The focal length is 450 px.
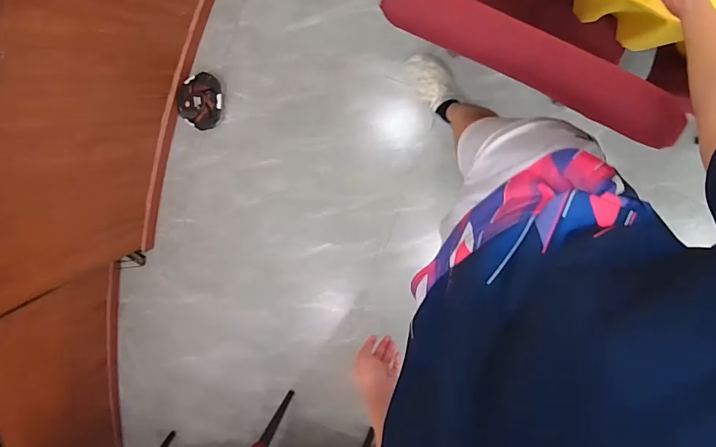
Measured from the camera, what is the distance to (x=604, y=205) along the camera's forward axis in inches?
15.28

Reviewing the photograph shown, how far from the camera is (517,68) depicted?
0.47 meters

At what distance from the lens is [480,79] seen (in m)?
1.23

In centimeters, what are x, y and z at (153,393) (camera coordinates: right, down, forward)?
(-108.6, 90.4, 207.2)

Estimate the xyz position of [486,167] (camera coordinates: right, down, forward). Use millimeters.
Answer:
(199, -86, 679)

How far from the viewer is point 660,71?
2.769 feet

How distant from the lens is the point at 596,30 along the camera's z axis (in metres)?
0.82

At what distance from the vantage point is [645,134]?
0.45 meters

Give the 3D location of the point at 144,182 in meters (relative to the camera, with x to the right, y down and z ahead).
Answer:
(-0.850, -0.131, 1.649)

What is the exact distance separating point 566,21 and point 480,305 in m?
0.76

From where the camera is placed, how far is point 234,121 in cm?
157.8

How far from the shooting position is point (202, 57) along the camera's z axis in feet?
5.07

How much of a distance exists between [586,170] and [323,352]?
1.47 metres

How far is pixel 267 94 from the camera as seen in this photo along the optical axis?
1535mm

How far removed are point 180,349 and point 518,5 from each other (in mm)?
1928

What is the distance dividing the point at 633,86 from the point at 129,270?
2.05 m
